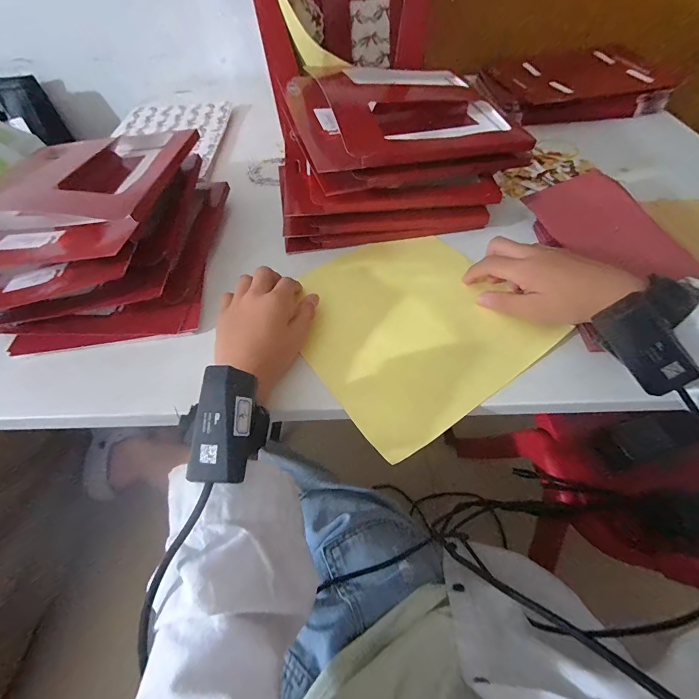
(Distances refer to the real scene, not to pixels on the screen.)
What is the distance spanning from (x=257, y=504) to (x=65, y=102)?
97.9 centimetres

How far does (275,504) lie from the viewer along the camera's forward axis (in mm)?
246

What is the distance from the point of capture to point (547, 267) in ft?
1.002

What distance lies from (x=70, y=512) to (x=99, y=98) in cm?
83.5

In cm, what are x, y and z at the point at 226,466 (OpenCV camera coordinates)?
(-7.3, 6.9, 21.1)

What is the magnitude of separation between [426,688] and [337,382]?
24.8cm

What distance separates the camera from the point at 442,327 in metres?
0.339

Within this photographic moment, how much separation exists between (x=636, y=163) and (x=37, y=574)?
106.8 cm

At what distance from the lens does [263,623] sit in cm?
20.3

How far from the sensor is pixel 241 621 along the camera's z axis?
7.80 inches

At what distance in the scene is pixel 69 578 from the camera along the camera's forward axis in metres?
0.568

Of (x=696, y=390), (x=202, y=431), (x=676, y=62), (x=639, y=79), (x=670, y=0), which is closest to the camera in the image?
(x=202, y=431)

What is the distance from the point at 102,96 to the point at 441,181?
2.698 feet

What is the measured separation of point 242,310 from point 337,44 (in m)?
0.514

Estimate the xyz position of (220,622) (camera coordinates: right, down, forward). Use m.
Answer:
(-0.070, 0.149, 0.194)

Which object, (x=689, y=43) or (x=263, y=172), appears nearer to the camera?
(x=263, y=172)

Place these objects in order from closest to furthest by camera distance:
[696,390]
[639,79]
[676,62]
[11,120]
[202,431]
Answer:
1. [202,431]
2. [696,390]
3. [639,79]
4. [11,120]
5. [676,62]

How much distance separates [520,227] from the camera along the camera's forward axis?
0.430m

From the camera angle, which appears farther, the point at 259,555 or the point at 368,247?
the point at 368,247

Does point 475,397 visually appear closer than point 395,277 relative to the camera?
Yes

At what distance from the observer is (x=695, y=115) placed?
1097 mm

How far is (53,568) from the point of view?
55.6cm

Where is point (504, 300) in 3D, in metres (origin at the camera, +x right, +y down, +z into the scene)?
(0.144, -0.045, 0.331)
